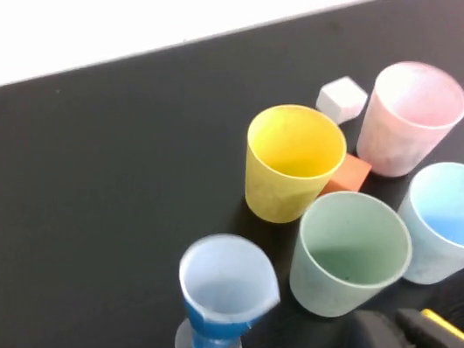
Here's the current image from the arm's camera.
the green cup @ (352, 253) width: 104mm
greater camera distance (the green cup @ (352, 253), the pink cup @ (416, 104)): The pink cup
